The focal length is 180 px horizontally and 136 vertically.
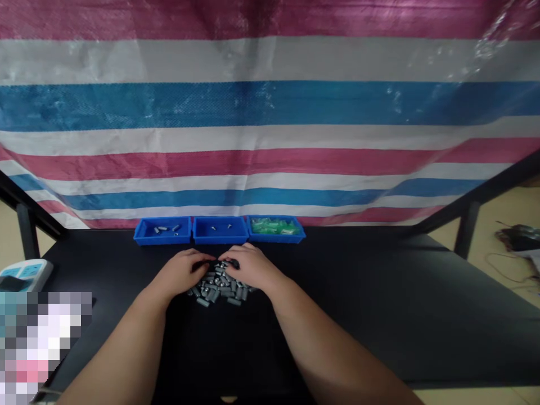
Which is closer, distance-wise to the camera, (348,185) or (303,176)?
(303,176)

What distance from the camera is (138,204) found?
0.38 meters

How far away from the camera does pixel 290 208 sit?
55.0 cm

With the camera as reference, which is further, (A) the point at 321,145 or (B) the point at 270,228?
(B) the point at 270,228

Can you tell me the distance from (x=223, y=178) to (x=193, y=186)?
7.5 cm

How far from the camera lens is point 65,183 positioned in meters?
0.26

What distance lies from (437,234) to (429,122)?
50.0cm

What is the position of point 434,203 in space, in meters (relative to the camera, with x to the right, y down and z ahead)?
(0.494, 0.003, 0.777)

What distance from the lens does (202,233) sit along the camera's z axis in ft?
1.57

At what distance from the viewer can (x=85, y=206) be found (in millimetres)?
320

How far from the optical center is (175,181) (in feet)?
1.15

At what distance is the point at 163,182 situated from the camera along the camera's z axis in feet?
1.12

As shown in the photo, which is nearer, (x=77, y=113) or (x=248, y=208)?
(x=77, y=113)

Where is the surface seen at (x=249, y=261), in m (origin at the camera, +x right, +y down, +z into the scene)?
(-0.042, 0.159, 0.364)

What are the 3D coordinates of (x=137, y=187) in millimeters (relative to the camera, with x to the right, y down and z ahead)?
(-291, -46, 330)

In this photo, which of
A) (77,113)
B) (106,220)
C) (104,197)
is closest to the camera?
(77,113)

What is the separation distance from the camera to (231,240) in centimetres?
47.4

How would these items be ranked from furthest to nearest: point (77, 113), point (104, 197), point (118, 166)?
point (104, 197) → point (118, 166) → point (77, 113)

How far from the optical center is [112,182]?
0.30 m

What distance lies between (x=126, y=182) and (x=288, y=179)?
372 millimetres

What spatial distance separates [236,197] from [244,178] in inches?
3.09

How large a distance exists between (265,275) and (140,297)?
23.0 centimetres

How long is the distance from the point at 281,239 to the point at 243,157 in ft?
0.98
